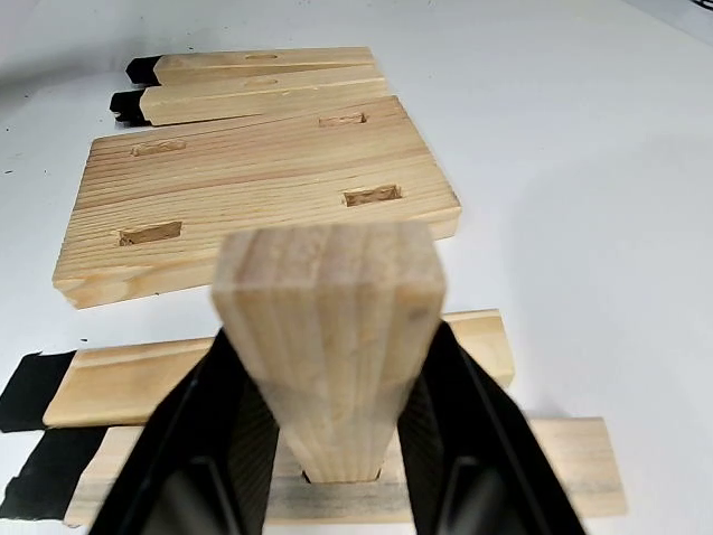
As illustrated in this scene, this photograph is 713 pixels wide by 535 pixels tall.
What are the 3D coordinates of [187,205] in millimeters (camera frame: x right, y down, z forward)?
(-103, -38, 206)

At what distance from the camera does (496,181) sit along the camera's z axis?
24.8 centimetres

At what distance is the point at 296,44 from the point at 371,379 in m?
0.423

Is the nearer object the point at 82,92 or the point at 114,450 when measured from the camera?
the point at 114,450

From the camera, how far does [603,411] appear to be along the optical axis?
0.153 m

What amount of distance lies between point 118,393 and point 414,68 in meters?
0.360

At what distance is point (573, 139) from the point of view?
27.6 cm

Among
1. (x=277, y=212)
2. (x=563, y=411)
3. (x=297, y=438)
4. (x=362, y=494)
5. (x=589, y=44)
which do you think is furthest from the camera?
(x=589, y=44)

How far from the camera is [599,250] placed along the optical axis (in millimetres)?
210

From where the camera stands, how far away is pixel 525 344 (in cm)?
17.3

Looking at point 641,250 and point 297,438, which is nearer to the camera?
point 297,438

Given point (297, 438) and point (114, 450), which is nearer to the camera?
point (297, 438)

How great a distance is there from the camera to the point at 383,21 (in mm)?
415

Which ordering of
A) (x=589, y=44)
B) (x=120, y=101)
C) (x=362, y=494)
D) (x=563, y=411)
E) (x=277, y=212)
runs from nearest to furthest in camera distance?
(x=362, y=494) < (x=563, y=411) < (x=277, y=212) < (x=120, y=101) < (x=589, y=44)

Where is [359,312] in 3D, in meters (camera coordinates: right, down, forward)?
(0.000, 0.007, 0.053)

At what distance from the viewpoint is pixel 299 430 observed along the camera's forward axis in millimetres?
75

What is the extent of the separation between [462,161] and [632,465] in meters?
0.206

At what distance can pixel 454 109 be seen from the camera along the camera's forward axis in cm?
30.4

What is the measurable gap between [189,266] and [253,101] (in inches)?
7.24

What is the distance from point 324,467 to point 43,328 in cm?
18.5

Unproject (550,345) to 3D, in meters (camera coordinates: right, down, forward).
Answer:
(0.097, 0.039, 0.172)

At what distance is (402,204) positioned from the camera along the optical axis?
0.670 ft

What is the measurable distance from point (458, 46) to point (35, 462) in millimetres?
464
